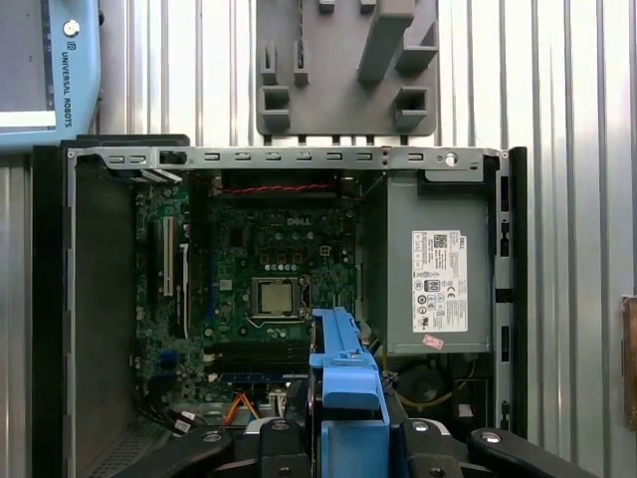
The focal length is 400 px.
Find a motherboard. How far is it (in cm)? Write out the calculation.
Position in the image: (270, 280)
Edges: (138, 289), (357, 290)
Size in pixels = √((357 - 138)² + (290 - 289)²) = 219 px
Physical size ≈ 24.2 cm
Depth = focal length × physical size / size in pixels = 400 × 24.2 / 219 = 44.2 cm
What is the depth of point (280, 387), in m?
0.42
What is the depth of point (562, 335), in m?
0.46
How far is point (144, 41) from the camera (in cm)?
45.1
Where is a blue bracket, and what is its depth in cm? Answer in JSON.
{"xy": [343, 363], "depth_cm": 15.0}
